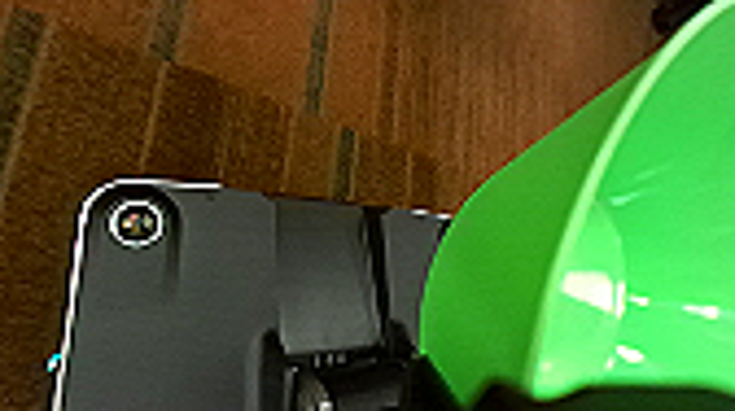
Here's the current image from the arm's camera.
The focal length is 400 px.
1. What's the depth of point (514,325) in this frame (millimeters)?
98
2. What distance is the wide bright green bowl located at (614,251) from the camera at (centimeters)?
16.7
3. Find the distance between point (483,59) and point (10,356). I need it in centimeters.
138.4
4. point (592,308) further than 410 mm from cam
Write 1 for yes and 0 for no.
0
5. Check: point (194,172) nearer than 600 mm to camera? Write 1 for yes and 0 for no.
0
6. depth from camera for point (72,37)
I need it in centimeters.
67.8
